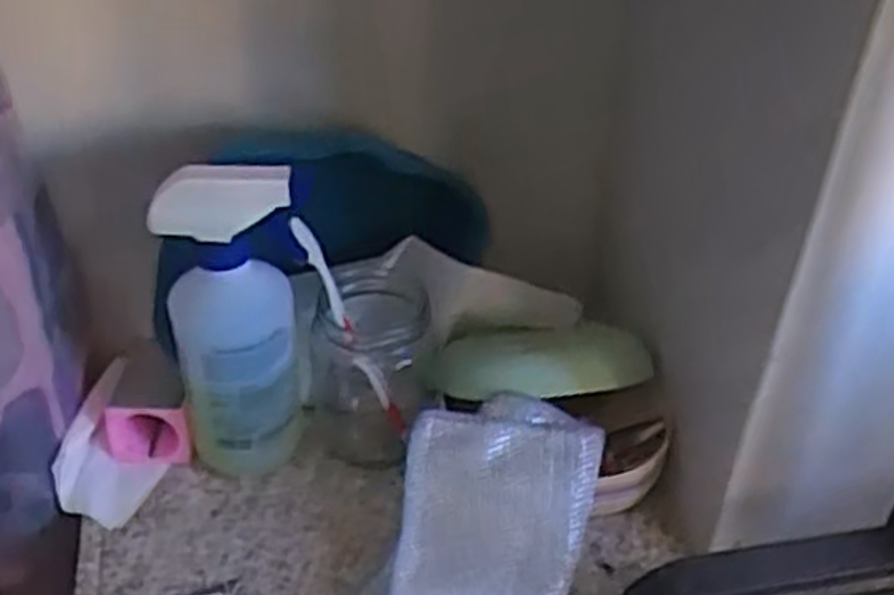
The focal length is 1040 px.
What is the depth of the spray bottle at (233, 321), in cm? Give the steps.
Edges: (218, 164), (233, 476)
Real span ≈ 18.5 cm
Apparent span = √((233 - 218)² + (476 - 164)²) = 312 px
Distance from the camera = focal length × real span / apparent span = 1040 × 18.5 / 312 = 61.7 cm
